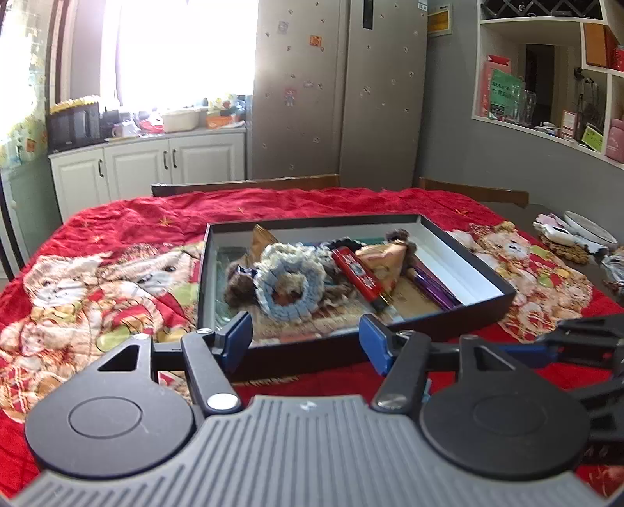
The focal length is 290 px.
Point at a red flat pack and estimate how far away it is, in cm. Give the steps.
Location: (357, 275)
Edges: (335, 247), (386, 306)
Size in pixels = √((386 − 335)² + (306 − 247)²) = 78 px
Actual size ≈ 8.2 cm
Distance from the camera = focal length × actual size ÷ size in pixels = 290 × 8.2 ÷ 78 = 30.5 cm
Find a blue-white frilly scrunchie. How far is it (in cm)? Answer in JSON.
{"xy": [291, 282], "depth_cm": 26.9}
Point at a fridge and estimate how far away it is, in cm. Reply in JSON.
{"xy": [339, 89], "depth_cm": 124.7}
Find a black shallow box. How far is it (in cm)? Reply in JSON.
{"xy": [335, 353], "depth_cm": 21.3}
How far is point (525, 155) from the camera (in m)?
0.889
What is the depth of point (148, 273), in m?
0.317
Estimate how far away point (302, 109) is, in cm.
125.9
